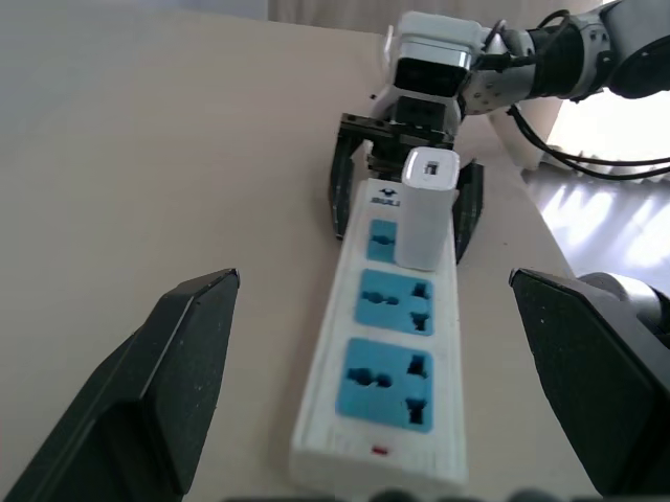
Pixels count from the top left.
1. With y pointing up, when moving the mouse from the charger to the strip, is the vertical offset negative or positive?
negative
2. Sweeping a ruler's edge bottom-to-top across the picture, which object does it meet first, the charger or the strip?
the strip
